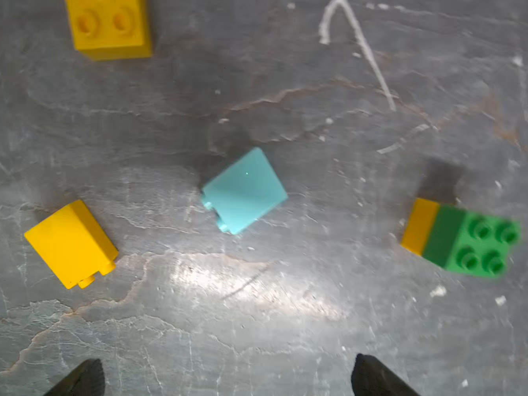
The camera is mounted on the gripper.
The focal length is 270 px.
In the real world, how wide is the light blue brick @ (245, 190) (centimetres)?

approx. 3.9 cm

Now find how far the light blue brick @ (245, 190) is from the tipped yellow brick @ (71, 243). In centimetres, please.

approx. 10.3 cm

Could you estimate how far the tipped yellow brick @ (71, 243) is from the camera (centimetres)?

approx. 15.0 cm

